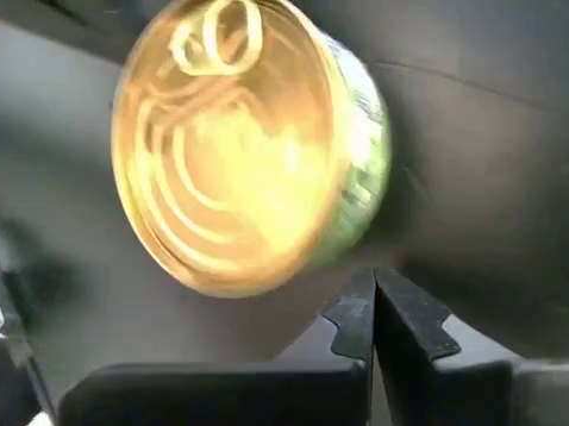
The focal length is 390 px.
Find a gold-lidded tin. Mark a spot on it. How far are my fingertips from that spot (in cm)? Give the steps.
Where the fingertips would meet: at (377, 280), depth ≈ 10.9 cm
Gold-lidded tin: at (251, 138), depth ≈ 10.8 cm
Forward = object depth - fingertip depth = 10.8 - 10.9 = -0.1 cm
Right of the fingertips ≈ -3.5 cm
Down from the fingertips ≈ -4.0 cm
Total distance = √(forward² + right² + down²) = √((-0.1)² + (-3.5)² + (-4.0)²) = 5.3 cm
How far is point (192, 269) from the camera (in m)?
0.114
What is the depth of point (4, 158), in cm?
23.3
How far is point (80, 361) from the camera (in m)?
0.211
